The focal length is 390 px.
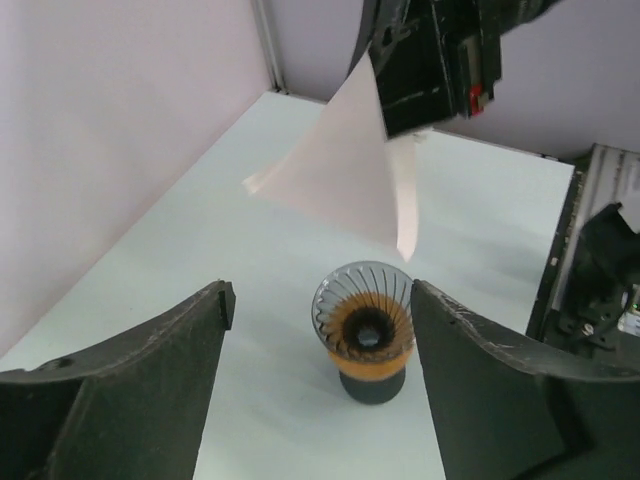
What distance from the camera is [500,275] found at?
2.000ft

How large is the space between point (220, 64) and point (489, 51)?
0.758m

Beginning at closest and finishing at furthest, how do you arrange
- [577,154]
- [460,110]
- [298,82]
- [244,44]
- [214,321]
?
[214,321] → [460,110] → [577,154] → [244,44] → [298,82]

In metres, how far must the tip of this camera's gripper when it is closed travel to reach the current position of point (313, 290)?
0.487

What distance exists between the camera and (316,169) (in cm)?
20.9

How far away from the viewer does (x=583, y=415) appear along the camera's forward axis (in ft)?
0.172

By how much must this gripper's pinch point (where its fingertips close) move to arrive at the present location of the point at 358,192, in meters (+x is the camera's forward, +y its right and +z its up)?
(0.042, 0.019, 0.042)

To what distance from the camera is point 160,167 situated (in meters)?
0.779

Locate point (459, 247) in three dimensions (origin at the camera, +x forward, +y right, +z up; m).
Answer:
(0.648, 0.226, -0.008)

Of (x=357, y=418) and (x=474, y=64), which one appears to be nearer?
(x=474, y=64)

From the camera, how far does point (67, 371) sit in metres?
0.068

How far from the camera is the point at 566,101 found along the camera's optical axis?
70.1 centimetres

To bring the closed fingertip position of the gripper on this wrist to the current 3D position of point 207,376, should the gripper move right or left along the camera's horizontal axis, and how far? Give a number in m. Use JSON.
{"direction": "left", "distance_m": 0.035}

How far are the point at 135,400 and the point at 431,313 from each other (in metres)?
0.086

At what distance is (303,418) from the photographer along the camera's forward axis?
520 mm

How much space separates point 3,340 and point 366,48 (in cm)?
72.1

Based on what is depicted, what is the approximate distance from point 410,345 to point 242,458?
0.975 feet

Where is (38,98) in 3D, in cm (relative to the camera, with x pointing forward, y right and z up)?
(54.8, -40.4, 20.4)

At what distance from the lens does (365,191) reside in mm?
189

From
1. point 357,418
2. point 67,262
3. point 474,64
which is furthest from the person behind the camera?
point 67,262

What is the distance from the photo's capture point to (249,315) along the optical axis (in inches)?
24.35

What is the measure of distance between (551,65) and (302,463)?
2.441 ft

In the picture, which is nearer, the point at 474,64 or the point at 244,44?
the point at 474,64

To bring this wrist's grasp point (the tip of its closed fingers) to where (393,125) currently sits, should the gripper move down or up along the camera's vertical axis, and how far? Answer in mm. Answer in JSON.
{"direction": "up", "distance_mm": 88}

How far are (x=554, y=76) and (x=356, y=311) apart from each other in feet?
1.884

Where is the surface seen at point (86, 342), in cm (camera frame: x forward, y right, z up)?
(62.3, -38.2, -16.1)

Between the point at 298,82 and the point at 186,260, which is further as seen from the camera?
the point at 298,82
